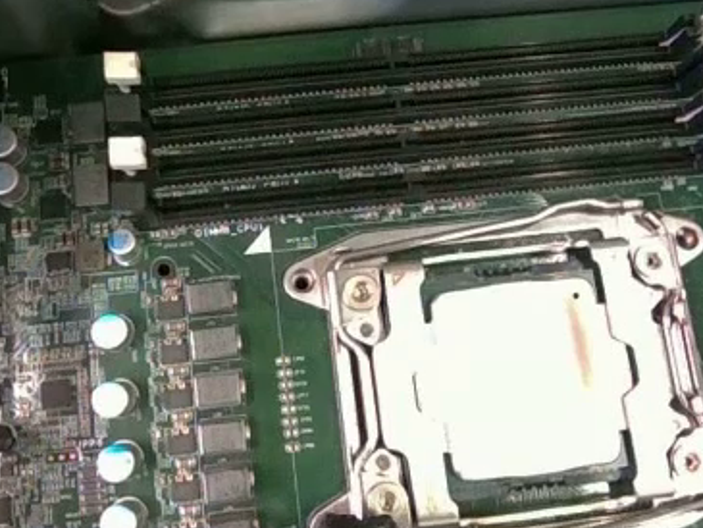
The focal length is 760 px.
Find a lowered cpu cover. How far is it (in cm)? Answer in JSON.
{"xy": [692, 382], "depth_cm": 17.2}
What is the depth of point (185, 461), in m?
0.169
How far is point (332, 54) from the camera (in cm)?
19.0
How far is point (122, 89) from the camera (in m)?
0.175
